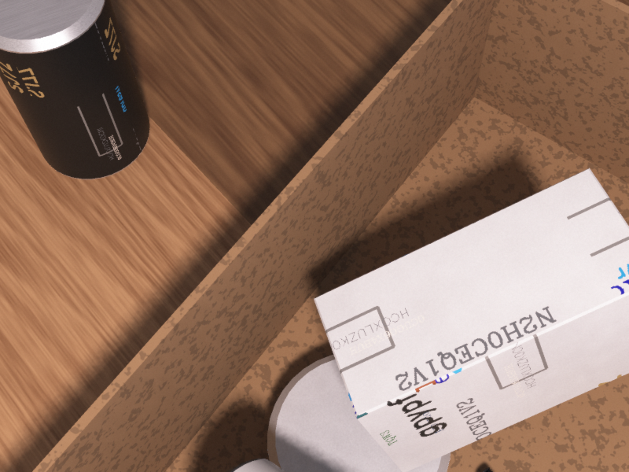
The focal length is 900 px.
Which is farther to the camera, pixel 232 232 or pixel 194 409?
pixel 232 232

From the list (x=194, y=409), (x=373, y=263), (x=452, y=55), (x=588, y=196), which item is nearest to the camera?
(x=588, y=196)

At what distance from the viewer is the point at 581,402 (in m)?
0.452

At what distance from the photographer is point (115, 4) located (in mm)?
590

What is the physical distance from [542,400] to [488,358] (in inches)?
2.28

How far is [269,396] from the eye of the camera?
458mm

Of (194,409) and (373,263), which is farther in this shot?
(373,263)

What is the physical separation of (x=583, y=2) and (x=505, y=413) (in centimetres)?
20.0

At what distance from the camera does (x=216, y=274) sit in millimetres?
362

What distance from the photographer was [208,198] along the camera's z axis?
51.8 centimetres

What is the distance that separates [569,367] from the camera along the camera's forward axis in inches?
14.19

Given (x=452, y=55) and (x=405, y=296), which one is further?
(x=452, y=55)

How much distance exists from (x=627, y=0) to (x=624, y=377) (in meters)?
0.258

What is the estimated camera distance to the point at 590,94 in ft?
1.562

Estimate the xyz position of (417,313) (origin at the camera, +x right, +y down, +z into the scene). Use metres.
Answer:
(0.040, 0.031, 0.354)

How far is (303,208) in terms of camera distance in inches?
15.75

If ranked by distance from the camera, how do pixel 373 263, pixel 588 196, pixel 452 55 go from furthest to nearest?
pixel 373 263 → pixel 452 55 → pixel 588 196

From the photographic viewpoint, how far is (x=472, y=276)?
35.4 centimetres

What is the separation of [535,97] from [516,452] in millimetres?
197

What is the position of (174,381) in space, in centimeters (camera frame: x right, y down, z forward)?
(-6.0, 6.2, 38.4)

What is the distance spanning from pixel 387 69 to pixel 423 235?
12.0 cm

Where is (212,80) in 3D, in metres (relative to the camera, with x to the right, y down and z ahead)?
(-0.063, -0.096, 0.558)
